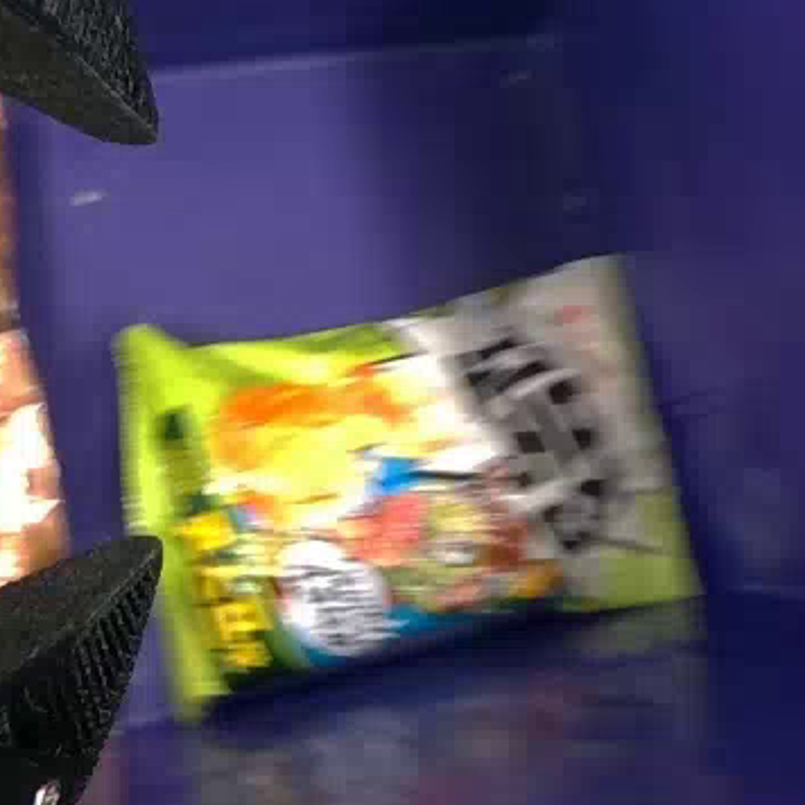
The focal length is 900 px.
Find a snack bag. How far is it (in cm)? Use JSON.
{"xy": [371, 489], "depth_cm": 36.3}
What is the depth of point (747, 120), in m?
0.33
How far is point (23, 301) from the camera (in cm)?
40.0
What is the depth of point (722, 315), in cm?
36.2
